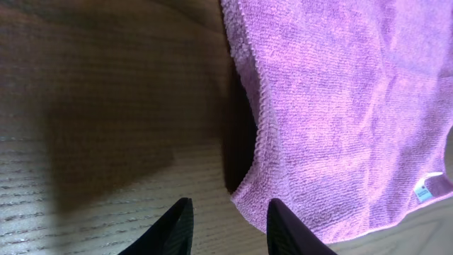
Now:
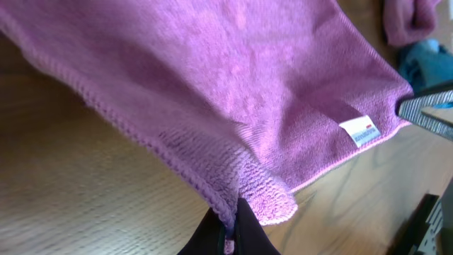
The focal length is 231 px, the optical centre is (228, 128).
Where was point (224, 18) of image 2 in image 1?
[380, 36]
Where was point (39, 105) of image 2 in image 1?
[225, 66]
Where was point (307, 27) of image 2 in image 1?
[437, 68]
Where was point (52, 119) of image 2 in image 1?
[229, 82]
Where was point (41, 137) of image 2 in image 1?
[217, 97]
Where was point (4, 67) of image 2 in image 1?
[213, 23]
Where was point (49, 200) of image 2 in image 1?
[203, 160]
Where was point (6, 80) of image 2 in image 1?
[211, 34]
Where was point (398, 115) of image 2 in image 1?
out of view
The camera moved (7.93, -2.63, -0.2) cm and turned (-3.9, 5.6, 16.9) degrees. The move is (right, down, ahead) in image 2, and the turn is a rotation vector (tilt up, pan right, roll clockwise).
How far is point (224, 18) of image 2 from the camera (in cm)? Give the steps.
Match in image 1: (380, 36)
Lens distortion: small
Corrected for the turn = (380, 36) rotated by (3.9, -5.6, -16.9) degrees = (320, -14)
Parallax in x = 320 - 224 = 96 px
Pixels from centre = 320 - 228 = 92 px
Depth = (focal length * move right - pixels from centre * move ahead) / parallax = (231 * 7.93 - 92 * (-0.2)) / 96 = (1831.83 - (-18.4)) / 96 = 1850.23 / 96 = 19.3 cm
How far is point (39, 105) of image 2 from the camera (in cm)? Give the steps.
Match in image 1: (225, 66)
Lens distortion: small
Corrected for the turn = (225, 66) rotated by (3.9, -5.6, -16.9) degrees = (181, 55)
Parallax in x = 181 - 39 = 142 px
Pixels from centre = 181 - 228 = -47 px
Depth = (focal length * move right - pixels from centre * move ahead) / parallax = (231 * 7.93 - (-47) * (-0.2)) / 142 = (1831.83 - 9.4) / 142 = 1822.43 / 142 = 12.8 cm
